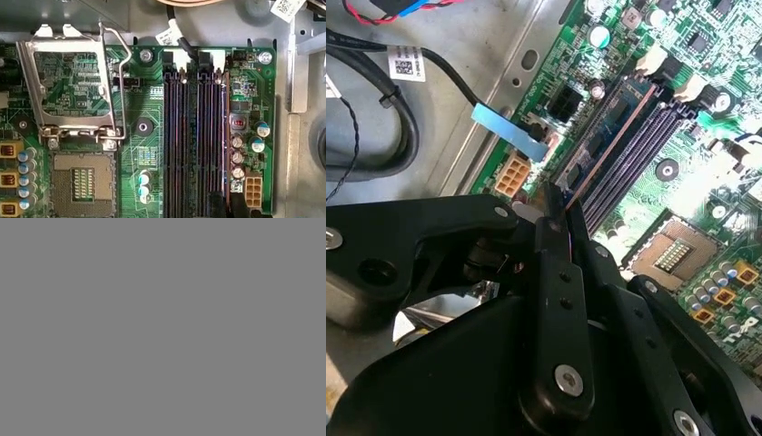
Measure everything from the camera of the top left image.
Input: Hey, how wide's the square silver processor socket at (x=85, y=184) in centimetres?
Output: 4.0 cm
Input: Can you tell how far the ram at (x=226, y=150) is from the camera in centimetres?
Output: 18.1 cm
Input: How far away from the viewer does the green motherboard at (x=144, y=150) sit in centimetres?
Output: 18.9 cm
